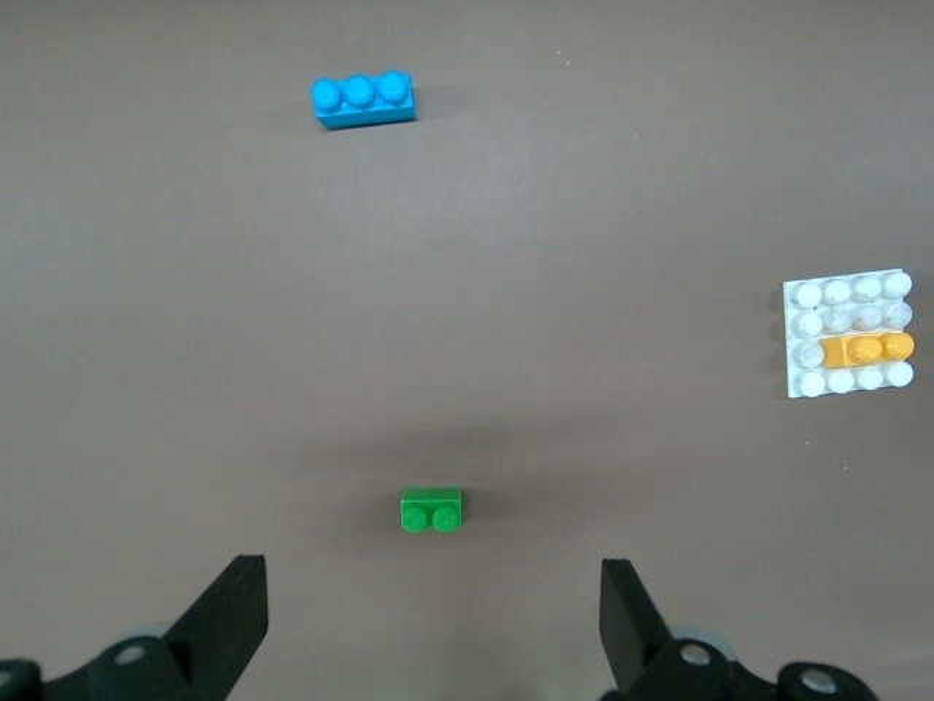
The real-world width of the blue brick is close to 4.8 cm.
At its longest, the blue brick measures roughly 9.3 cm.
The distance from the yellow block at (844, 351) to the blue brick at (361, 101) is 54.0 cm.
